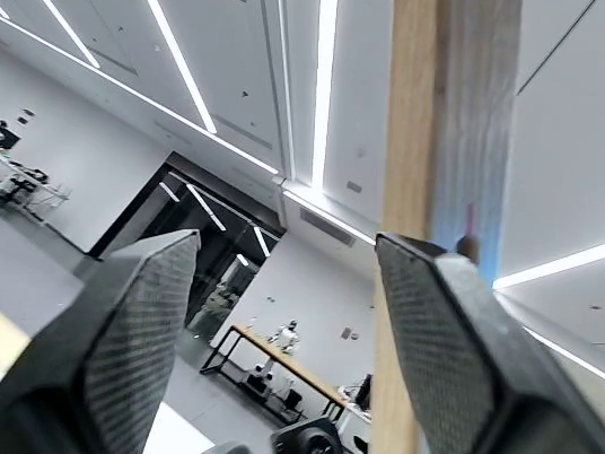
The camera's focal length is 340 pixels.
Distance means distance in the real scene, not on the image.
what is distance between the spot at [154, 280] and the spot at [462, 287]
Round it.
0.06 m
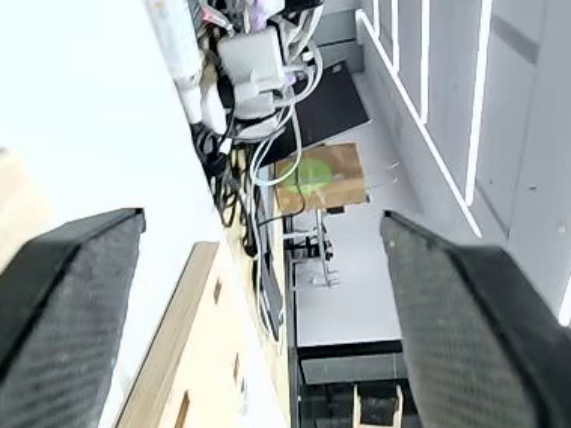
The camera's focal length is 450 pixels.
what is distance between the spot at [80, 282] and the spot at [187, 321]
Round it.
0.27 m
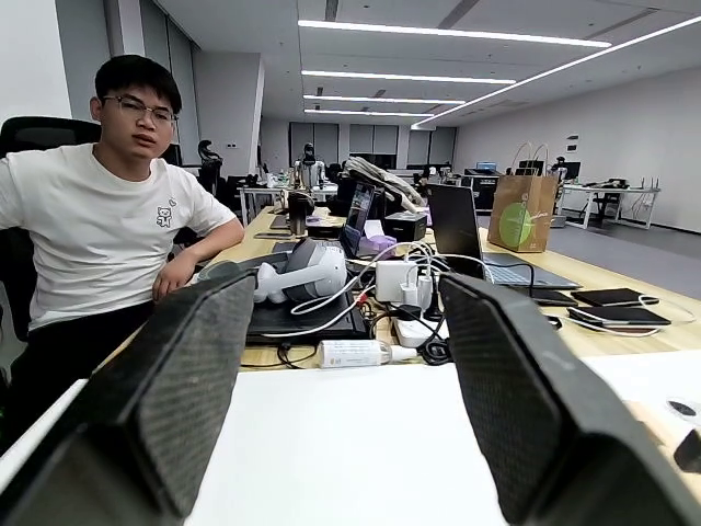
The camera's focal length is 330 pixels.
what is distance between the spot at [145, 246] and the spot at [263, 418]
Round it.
0.85 m
